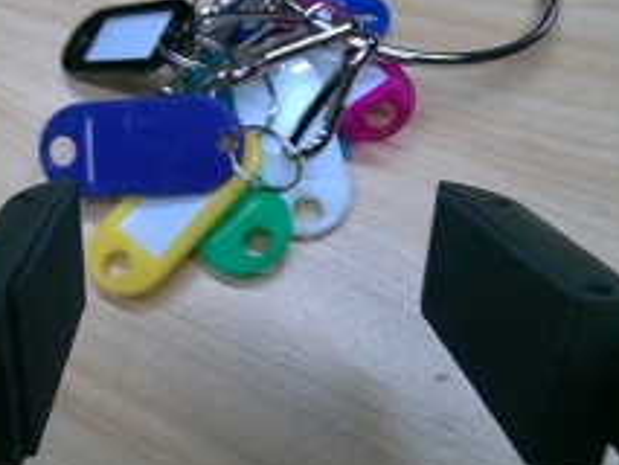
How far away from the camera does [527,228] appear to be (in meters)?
0.089

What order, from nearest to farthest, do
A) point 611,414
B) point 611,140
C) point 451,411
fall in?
1. point 611,414
2. point 451,411
3. point 611,140

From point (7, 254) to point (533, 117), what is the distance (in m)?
0.135

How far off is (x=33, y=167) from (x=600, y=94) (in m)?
0.143

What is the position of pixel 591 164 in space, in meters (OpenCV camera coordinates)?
(0.065, -0.016, 0.160)

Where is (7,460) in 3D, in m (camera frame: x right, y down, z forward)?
(-0.034, 0.026, 0.068)

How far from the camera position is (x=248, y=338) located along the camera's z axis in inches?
5.18

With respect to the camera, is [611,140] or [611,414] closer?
[611,414]

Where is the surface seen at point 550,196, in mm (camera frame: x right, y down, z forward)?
(54, -9, 155)

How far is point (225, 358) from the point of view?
0.423ft

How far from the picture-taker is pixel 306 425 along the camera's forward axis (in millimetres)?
125

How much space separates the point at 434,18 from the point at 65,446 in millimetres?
144

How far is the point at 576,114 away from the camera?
6.60 inches

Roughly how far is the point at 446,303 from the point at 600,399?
26 millimetres

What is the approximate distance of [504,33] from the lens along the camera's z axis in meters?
0.180

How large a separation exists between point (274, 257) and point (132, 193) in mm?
34

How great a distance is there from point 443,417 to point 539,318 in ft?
0.182

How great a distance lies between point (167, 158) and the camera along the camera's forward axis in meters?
0.133

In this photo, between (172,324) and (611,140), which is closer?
(172,324)

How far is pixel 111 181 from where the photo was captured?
13.4 centimetres

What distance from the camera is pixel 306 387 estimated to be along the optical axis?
12.8cm

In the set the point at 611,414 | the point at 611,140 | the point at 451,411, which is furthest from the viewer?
the point at 611,140

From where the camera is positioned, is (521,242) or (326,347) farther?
(326,347)
